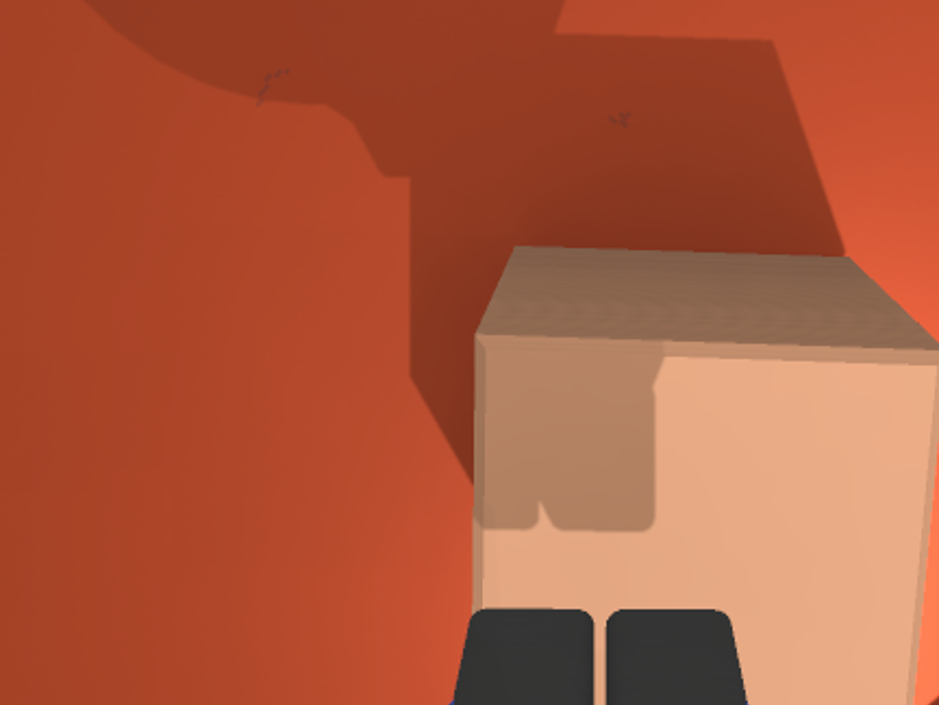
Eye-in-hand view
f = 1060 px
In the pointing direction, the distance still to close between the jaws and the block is 2.1 centimetres.
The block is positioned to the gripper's right.
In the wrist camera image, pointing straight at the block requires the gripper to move up.
